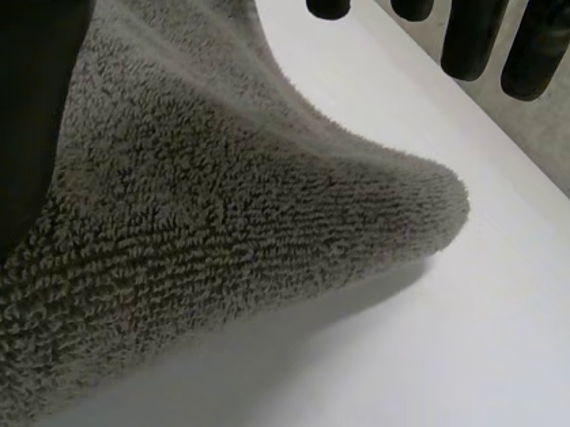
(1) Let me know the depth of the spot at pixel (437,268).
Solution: Approximately 11.6 in
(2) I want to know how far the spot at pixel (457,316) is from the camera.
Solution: Approximately 10.6 in
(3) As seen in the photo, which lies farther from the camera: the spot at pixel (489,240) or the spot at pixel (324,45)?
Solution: The spot at pixel (324,45)
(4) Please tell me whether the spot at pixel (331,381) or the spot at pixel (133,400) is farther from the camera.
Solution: The spot at pixel (331,381)
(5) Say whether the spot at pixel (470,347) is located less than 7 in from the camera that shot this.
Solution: Nope
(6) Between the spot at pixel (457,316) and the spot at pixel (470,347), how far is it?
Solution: Approximately 0.8 in
